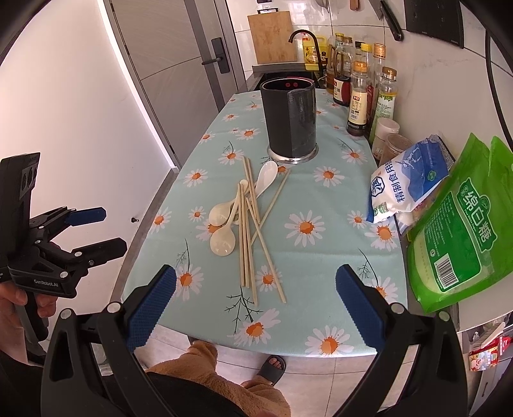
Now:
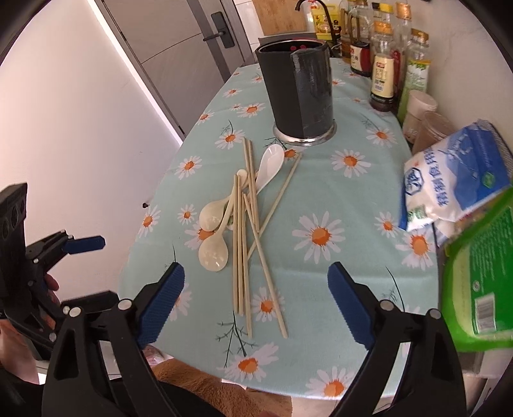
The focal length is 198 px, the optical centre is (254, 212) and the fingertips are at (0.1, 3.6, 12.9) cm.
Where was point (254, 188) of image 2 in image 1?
[254, 193]
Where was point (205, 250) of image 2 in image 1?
[215, 240]
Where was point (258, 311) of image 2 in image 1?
[261, 284]
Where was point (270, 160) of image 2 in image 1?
[266, 173]
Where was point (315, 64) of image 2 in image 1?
[305, 100]
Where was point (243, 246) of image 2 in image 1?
[247, 235]
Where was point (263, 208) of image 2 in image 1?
[261, 208]
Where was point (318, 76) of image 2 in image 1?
[306, 110]
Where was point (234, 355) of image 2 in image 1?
[242, 322]
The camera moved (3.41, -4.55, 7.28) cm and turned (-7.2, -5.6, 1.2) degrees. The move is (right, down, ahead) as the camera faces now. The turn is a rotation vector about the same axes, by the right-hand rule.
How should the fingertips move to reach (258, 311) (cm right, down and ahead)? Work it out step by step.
Match in image 1: (261, 284)
Lens distortion: too large to triangulate
Depth by eye ~ 20.5 cm
Right of the camera ~ 0.5 cm
Down from the camera ~ 11.2 cm
Offset = (right, down, depth) - fingertips = (0.5, 11.2, 20.5) - (0.1, 3.6, 12.9) = (0.4, 7.6, 7.6) cm
Is that point where the fingertips would close? no
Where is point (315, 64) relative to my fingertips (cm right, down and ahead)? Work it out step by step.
Match in image 1: (305, 100)
Lens distortion: too large to triangulate
Depth by eye ~ 19.7 cm
Right of the camera ~ 8.2 cm
Down from the camera ~ -19.7 cm
Offset = (right, down, depth) - fingertips = (8.2, -19.7, 19.7) - (0.1, 3.6, 12.9) = (8.1, -23.3, 6.8) cm
Is that point where the fingertips would close? no
